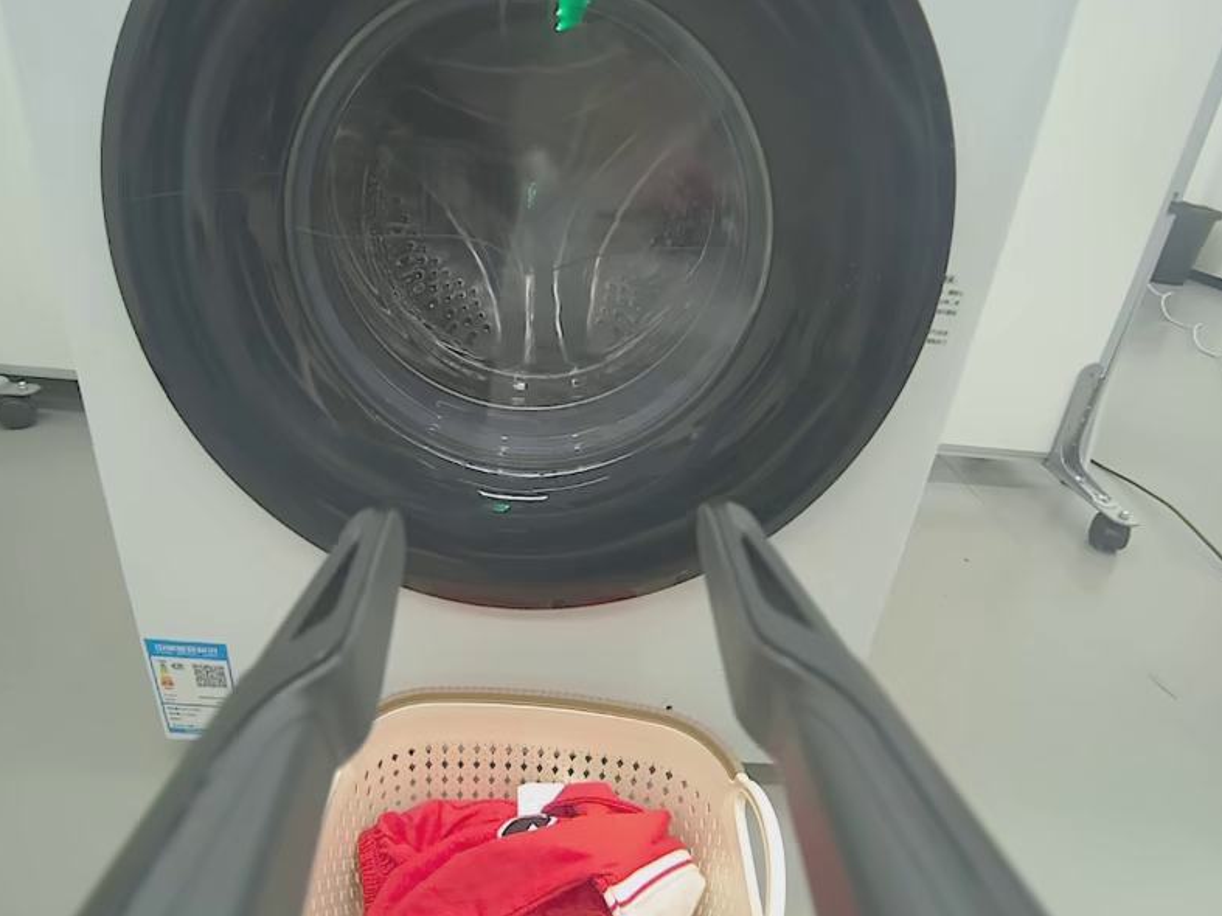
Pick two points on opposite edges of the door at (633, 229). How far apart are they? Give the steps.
Actual size ≈ 41.2 cm
Endpoints: (107, 229), (951, 229)
Apparent size = 951 - 107 = 844 px
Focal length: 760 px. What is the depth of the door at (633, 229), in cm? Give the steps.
Depth = focal length · actual size / apparent size = 760 · 41.2 / 844 = 37.1 cm
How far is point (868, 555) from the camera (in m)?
0.468
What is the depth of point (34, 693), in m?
0.596
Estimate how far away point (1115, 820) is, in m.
0.588
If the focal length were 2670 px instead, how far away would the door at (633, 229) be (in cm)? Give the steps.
Depth = focal length · actual size / apparent size = 2670 · 41.2 / 844 = 130.3 cm
